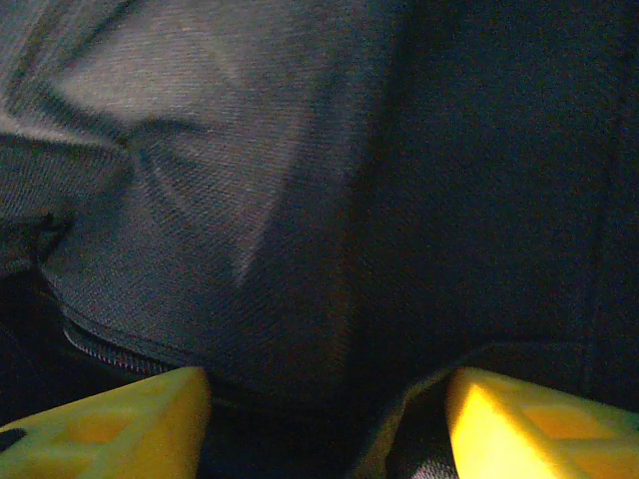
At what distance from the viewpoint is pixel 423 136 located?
90mm

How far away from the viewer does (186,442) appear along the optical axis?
0.263ft

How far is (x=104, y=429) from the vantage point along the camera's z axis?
2.74 inches

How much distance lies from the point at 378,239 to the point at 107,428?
6.7cm

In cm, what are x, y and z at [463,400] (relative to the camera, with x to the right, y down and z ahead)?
(3.0, 3.3, 8.2)

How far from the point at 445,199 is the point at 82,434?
0.087 meters

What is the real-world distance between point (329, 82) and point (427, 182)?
32 millimetres

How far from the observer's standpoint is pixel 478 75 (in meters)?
0.090

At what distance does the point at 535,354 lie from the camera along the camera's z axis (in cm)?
8.8

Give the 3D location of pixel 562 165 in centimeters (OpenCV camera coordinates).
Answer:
(5.4, -1.8, 8.7)

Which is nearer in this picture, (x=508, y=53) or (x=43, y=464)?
(x=43, y=464)

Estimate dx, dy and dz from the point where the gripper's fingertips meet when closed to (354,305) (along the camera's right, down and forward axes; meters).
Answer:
(0.007, -0.019, 0.002)

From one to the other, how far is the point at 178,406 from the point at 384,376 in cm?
4.8

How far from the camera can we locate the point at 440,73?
9.1cm

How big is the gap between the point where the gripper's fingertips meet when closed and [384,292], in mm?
27

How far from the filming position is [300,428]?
10.0 centimetres

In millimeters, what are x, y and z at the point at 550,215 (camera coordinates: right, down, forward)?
(52, -6, 87)

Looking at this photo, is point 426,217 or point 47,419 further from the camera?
point 426,217

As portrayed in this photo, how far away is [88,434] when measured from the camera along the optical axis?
6.9 cm

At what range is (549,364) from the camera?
3.42 inches

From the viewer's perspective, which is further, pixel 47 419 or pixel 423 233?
pixel 423 233

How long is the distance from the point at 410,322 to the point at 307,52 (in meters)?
0.068

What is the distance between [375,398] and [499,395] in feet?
0.105

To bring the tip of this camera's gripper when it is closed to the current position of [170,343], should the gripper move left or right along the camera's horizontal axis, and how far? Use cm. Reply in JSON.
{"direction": "left", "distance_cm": 4.1}
